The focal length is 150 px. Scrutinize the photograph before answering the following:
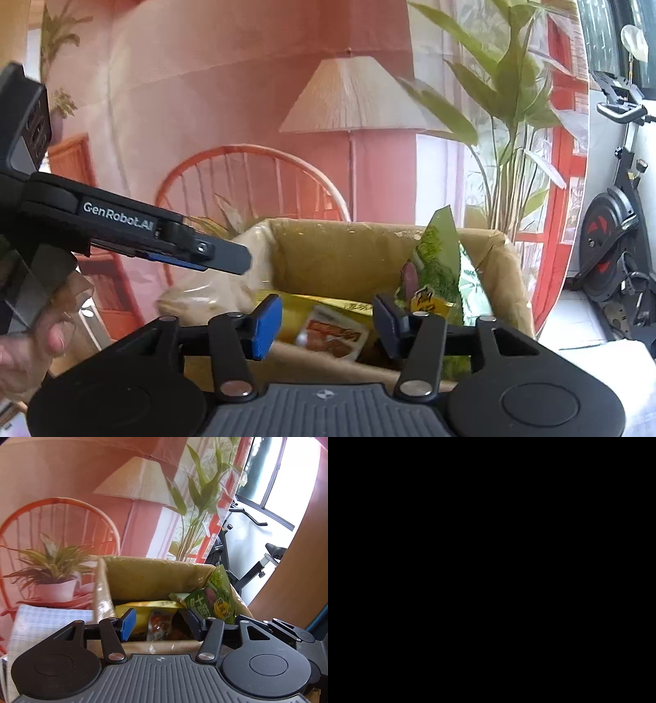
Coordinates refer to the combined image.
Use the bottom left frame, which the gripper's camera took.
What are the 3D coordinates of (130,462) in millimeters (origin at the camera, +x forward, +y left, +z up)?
(302, 77, 280)

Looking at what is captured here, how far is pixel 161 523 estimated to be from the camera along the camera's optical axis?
1.627ft

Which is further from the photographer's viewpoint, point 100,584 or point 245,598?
point 245,598

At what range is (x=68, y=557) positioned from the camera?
0.372m

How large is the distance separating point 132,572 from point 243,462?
0.701 m

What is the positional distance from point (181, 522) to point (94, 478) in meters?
0.349

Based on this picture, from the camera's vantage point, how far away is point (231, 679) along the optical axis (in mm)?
43

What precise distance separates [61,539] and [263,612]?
0.863m

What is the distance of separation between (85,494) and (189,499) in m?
0.350

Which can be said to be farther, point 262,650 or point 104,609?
point 104,609

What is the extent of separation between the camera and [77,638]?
0.229ft

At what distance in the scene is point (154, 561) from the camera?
334 millimetres

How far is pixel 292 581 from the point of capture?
49.2cm

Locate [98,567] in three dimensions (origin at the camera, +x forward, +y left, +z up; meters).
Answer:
(0.259, 0.113, 0.012)

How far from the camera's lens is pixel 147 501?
1.343ft

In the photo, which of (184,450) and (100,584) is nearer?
(100,584)

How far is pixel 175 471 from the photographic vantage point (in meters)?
0.385

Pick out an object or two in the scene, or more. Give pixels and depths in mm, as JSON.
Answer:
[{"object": "yellow snack bag", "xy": [149, 610], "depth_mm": 292}, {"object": "green snack bag", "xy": [219, 596], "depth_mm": 278}, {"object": "checked cloth", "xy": [47, 623], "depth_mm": 328}, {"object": "open box", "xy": [155, 576], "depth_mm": 347}]
